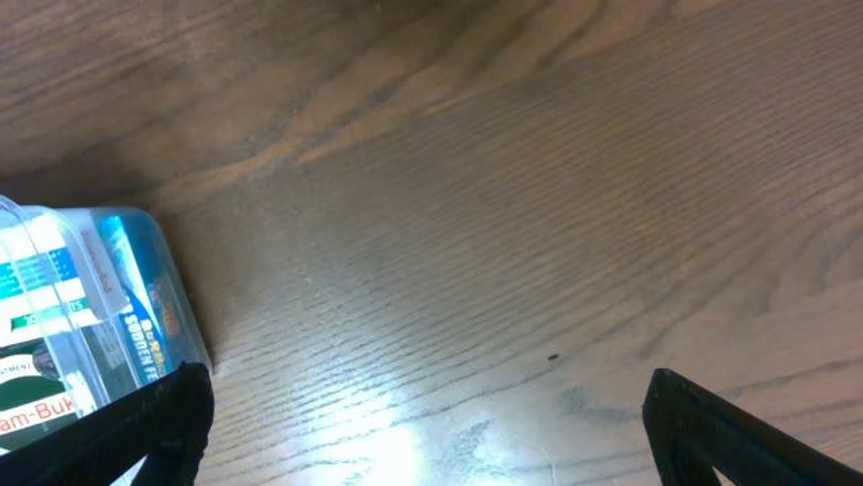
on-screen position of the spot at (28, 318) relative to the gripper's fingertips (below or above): Above.
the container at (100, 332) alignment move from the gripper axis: Left by 15 cm and down by 5 cm.
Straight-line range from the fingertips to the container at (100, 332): 18 cm.
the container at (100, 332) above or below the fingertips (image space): Above.
